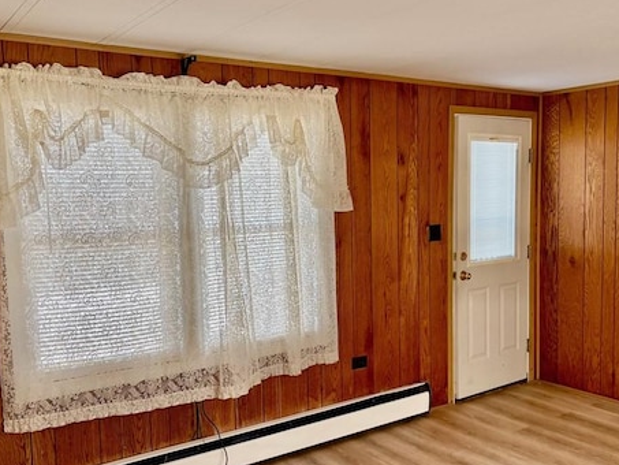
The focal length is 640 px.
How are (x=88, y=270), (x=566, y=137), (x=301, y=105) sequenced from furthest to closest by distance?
1. (x=566, y=137)
2. (x=301, y=105)
3. (x=88, y=270)

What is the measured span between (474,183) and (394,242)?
823 mm

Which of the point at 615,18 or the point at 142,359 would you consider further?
the point at 142,359

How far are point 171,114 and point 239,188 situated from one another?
506mm

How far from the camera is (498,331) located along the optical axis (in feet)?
15.6

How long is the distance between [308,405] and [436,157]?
1.84 meters

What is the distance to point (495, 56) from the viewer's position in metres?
3.44

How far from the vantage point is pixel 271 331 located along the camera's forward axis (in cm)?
362

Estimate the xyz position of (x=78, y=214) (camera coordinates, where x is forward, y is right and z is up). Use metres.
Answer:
(3.04, -1.05, 0.08)

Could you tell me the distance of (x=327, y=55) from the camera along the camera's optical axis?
342 cm

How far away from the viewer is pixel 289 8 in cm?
252

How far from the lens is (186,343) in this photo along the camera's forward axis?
3.35 m

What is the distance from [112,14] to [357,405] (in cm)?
259

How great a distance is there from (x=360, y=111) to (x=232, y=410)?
193 centimetres

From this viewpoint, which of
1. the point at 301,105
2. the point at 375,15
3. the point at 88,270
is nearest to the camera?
the point at 375,15

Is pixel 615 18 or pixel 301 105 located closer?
pixel 615 18

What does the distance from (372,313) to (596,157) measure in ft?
6.51

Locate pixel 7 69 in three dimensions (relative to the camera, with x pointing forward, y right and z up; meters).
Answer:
(2.91, -1.29, 0.70)

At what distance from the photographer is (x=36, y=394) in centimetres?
299

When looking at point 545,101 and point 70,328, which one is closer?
point 70,328

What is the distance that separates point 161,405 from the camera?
3.31m

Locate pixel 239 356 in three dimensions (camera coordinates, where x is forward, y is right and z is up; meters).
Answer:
(3.46, -0.37, -0.66)

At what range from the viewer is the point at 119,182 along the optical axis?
314 cm
